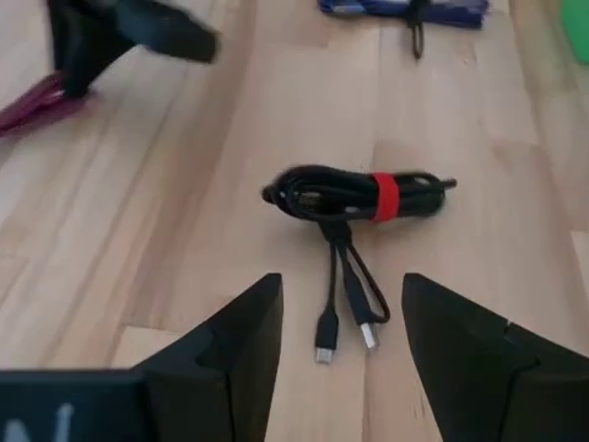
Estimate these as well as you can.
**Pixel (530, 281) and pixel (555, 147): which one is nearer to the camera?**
pixel (530, 281)

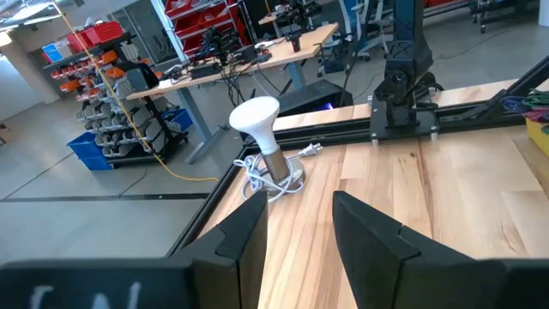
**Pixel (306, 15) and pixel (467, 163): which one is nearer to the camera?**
pixel (467, 163)

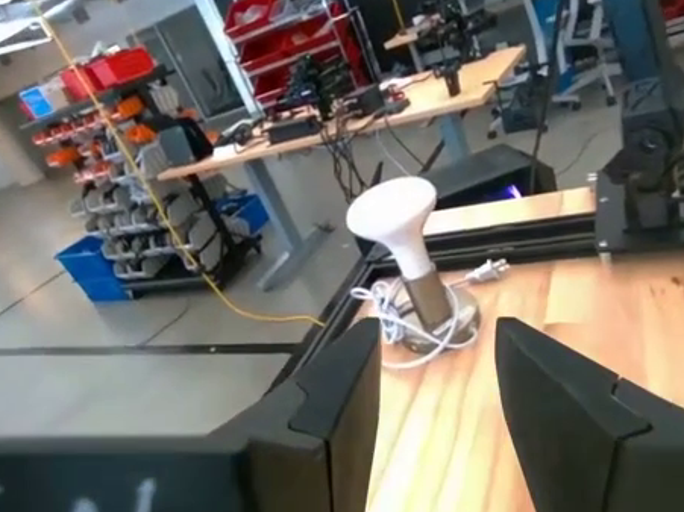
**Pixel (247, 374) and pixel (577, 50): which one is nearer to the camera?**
pixel (247, 374)

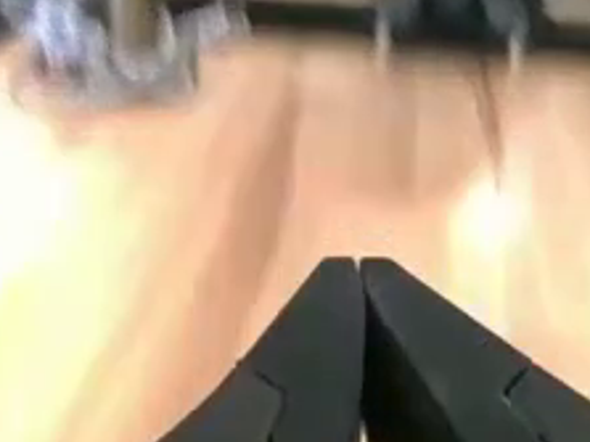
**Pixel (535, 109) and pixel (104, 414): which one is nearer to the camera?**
pixel (104, 414)

